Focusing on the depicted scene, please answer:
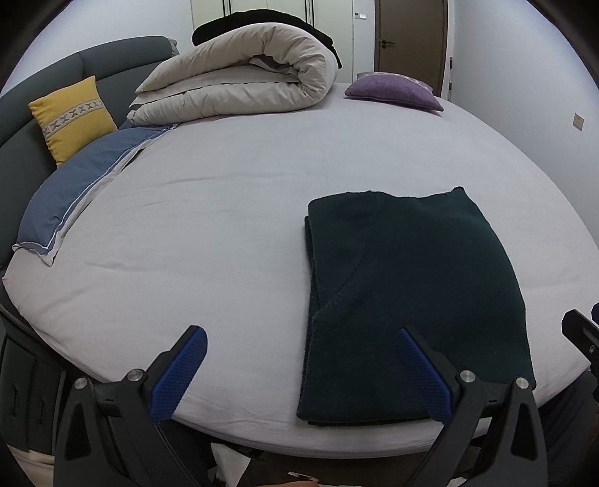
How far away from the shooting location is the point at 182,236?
0.289 m

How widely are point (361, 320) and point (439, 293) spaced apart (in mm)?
83

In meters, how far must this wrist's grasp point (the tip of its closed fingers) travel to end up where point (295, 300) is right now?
0.091

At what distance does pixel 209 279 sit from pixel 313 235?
128 mm

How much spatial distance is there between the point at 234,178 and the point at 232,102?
0.480 m

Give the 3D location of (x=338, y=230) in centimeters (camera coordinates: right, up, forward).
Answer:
(4.4, 3.0, 26.0)

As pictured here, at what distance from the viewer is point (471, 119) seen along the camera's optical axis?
71.7 centimetres

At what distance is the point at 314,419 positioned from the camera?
132mm

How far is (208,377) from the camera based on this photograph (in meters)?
0.172

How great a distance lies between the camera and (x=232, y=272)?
0.247m

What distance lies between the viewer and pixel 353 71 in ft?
5.827

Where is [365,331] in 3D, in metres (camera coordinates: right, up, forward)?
(0.053, -0.060, 0.172)

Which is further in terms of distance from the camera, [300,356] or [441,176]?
[441,176]

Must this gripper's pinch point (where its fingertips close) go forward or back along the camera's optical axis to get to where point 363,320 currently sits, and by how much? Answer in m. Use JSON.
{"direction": "forward", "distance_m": 0.049}

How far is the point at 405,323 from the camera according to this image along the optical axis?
17.4 centimetres

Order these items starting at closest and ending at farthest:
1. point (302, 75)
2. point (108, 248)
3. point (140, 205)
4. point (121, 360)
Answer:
point (121, 360) < point (108, 248) < point (140, 205) < point (302, 75)

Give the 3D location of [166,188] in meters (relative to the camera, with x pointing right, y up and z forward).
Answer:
(-0.269, 0.139, 0.387)

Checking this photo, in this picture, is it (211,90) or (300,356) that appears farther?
(211,90)

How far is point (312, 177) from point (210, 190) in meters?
0.174

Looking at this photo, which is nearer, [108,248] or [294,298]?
[294,298]

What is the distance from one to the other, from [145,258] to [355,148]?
0.441 metres

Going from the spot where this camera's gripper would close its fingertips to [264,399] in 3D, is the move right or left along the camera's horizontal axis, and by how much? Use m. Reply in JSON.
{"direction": "left", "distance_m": 0.029}

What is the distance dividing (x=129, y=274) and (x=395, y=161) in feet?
1.634

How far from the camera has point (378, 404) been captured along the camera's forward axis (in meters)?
0.134

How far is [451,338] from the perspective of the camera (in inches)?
6.23

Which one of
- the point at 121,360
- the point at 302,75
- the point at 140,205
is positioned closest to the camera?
the point at 121,360

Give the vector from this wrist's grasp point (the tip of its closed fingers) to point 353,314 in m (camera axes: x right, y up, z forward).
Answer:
(0.045, -0.013, 0.054)
